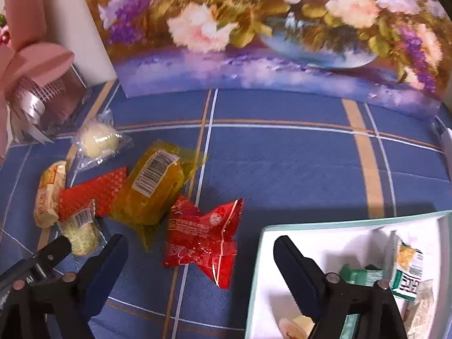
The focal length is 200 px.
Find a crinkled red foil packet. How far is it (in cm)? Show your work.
Location: (205, 240)
Endpoints: (167, 235), (236, 244)
Size in the image = sqrt((236 - 167)**2 + (244 - 235)**2) = 70 px
Actual size ~ 5.4 cm
Distance from the camera = focal length * actual size / size in the image = 200 * 5.4 / 70 = 15.4 cm
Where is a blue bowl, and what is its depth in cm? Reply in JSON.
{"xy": [309, 52], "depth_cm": 18.7}
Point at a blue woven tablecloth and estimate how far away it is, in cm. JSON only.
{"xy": [277, 159], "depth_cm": 20.7}
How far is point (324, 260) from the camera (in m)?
0.149
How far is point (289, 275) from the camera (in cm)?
8.2
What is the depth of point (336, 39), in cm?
15.6
